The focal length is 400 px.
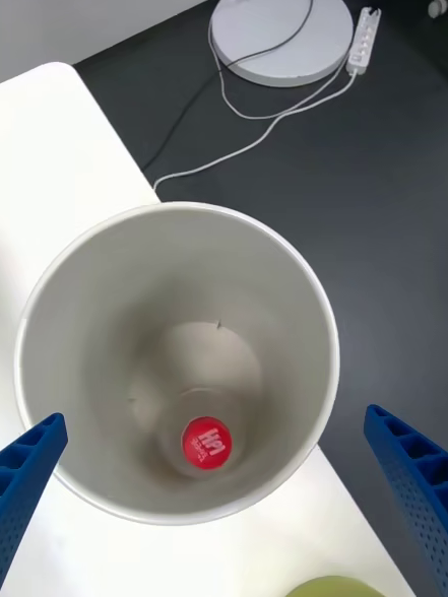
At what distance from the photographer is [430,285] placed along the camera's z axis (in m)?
1.298

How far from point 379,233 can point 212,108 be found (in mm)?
810

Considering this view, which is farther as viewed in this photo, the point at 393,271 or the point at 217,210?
the point at 393,271

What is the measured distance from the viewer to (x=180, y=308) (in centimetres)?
44.7

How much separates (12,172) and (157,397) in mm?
393

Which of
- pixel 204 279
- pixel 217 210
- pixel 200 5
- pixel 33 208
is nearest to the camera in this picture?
pixel 217 210

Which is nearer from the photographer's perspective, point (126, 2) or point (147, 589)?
point (147, 589)

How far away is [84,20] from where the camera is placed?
1.573 meters

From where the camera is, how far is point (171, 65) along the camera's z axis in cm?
167.4

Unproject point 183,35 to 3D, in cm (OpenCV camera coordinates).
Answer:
(-17.7, -114.7, 173.7)

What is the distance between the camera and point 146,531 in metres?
0.423

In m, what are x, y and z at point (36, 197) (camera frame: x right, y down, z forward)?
(-0.266, -0.143, 0.560)

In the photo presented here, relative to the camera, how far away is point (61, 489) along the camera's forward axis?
0.436 metres

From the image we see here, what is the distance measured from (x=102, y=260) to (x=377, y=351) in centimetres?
109.5

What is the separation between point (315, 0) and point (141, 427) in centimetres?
194.7

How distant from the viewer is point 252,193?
143.7 centimetres

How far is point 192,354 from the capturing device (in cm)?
48.8

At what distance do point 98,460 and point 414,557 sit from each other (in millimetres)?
1094

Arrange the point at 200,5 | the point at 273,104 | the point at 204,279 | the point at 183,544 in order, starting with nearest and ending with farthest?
the point at 204,279
the point at 183,544
the point at 273,104
the point at 200,5

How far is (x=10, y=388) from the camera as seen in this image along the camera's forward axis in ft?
1.550

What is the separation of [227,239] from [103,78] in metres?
1.685

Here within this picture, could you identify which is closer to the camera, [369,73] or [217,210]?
[217,210]

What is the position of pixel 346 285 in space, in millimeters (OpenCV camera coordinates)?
(398, -41, 1301)
